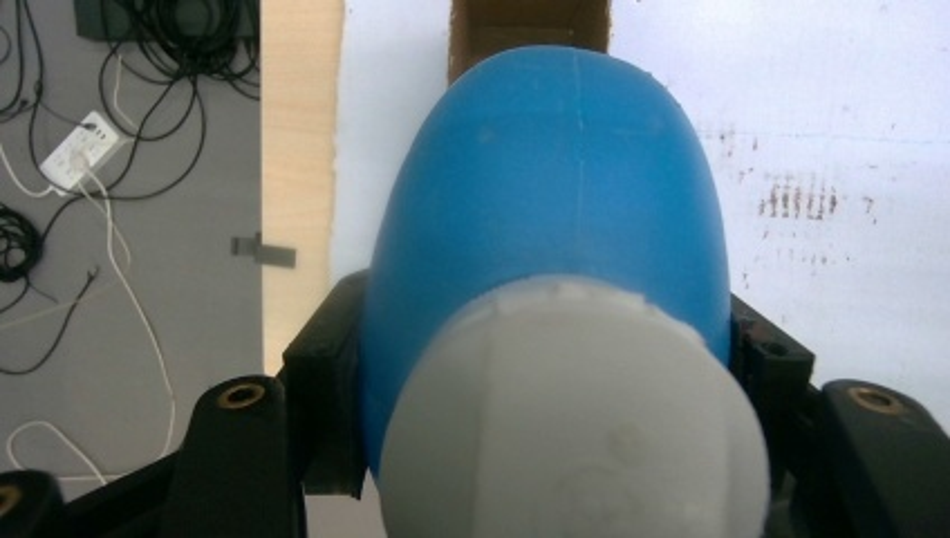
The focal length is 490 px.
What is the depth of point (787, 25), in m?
0.441
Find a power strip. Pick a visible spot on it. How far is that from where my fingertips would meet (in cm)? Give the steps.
Where the fingertips would meet: at (516, 301), depth ≈ 11.4 cm
Power strip: at (86, 153), depth ≈ 116.5 cm
Ahead = object depth - fingertip depth = 116.5 - 11.4 = 105.1 cm
Right of the fingertips ≈ -95.0 cm
Down from the fingertips ≈ -28.8 cm
Distance = √(ahead² + right² + down²) = √(105.1² + (-95.0)² + (-28.8)²) = 144.6 cm
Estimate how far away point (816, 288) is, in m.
0.476
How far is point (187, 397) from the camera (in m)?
1.253
